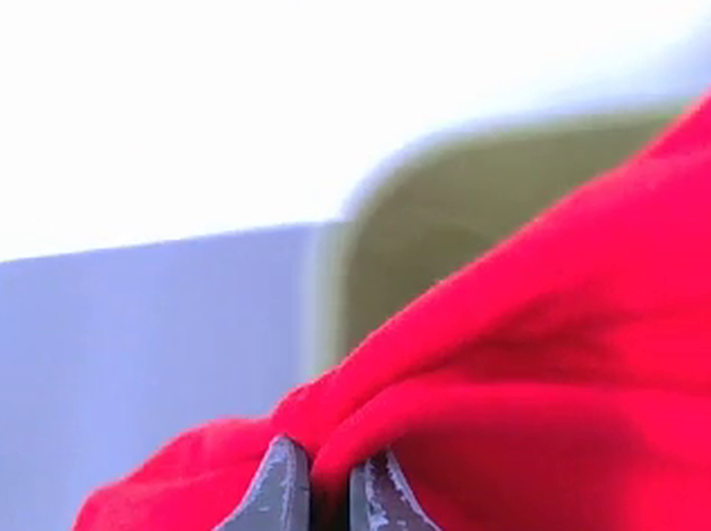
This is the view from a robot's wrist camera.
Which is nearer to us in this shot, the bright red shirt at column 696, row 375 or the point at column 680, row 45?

The bright red shirt at column 696, row 375

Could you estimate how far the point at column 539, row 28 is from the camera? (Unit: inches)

18.0 inches

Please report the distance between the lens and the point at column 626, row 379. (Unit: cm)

14.9 centimeters

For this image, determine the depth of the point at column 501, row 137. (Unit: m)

0.422 meters

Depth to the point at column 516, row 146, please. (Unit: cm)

42.4 centimeters

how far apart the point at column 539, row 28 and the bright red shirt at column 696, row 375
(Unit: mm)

339 millimeters

